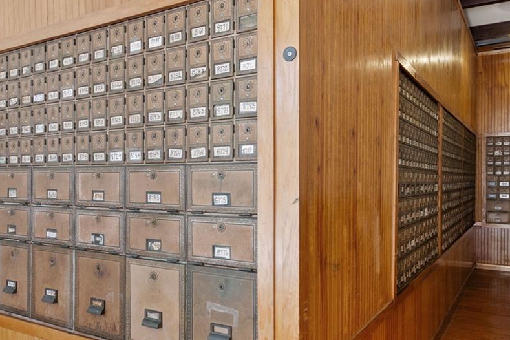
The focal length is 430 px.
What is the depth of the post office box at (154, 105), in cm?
143.2
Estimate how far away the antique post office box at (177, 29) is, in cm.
141.4
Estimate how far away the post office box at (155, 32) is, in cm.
143.2
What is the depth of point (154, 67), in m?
1.40
